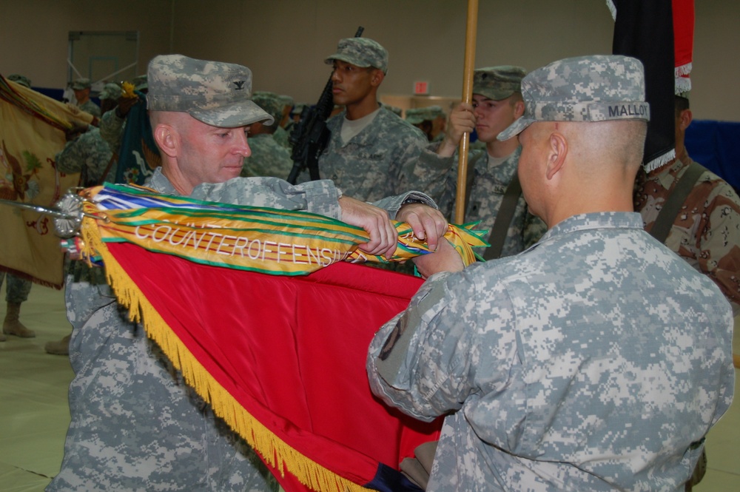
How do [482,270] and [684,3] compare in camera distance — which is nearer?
[482,270]

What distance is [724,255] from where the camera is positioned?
2545 mm

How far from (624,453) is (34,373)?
14.7 ft

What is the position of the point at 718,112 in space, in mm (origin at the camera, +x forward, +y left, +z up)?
(8969, -3985, 1525)

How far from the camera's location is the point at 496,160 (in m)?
3.45

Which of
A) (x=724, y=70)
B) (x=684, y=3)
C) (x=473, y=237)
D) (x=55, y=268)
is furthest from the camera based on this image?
(x=724, y=70)

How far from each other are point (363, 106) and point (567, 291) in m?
2.92

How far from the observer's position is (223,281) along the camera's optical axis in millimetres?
1587

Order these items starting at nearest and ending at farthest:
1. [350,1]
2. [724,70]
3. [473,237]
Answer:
[473,237] < [724,70] < [350,1]

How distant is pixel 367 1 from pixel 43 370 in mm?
8428

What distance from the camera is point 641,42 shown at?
244 cm

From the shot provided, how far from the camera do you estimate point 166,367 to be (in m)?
1.75

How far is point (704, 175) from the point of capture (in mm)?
2674

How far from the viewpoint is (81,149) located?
562 centimetres

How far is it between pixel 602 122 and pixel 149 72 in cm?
107

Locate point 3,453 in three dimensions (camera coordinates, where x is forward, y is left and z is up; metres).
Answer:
(3.71, 1.73, -0.98)

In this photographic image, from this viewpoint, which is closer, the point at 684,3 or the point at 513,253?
the point at 684,3

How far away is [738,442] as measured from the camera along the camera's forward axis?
4168 mm

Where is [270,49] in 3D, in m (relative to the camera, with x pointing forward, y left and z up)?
(13.04, 1.66, 3.28)

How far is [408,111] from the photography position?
9.33 m

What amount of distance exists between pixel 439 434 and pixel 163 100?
0.98 m

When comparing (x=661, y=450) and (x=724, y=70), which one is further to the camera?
(x=724, y=70)

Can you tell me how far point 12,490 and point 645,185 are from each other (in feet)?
9.40
